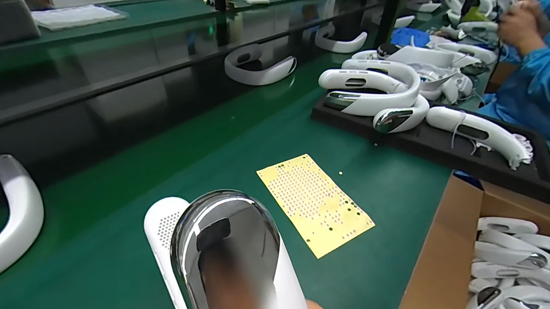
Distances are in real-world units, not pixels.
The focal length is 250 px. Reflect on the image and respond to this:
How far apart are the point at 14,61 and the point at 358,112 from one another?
120.5cm

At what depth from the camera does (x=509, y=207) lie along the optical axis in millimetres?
900

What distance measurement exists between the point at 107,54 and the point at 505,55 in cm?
193.8

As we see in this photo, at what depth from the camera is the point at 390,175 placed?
485mm

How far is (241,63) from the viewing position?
84.4cm

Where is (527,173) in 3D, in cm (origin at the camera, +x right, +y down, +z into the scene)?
(49.4, 3.8, 49.5)

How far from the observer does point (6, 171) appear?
1.282ft

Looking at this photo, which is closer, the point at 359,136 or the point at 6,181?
the point at 6,181

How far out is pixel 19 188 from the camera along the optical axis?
36.7 centimetres

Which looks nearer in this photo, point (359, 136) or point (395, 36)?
point (359, 136)

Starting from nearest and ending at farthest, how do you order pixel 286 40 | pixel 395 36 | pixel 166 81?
pixel 395 36 → pixel 166 81 → pixel 286 40

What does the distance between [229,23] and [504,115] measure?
7.284 feet

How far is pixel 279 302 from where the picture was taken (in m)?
0.121

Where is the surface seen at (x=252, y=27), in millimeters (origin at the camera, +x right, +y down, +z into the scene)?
(-192, -1109, 2207)

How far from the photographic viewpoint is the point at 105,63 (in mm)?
1428

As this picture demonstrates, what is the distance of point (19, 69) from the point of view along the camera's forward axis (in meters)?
0.929

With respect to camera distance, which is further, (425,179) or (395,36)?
(395,36)

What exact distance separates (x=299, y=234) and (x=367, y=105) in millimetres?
326

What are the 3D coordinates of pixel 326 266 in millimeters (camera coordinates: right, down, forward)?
(71, 154, 348)

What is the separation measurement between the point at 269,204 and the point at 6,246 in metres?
0.350

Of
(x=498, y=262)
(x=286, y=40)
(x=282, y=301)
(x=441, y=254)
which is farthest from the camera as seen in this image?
(x=286, y=40)

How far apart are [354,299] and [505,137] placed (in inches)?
18.06

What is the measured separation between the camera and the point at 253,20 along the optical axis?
217.0 cm
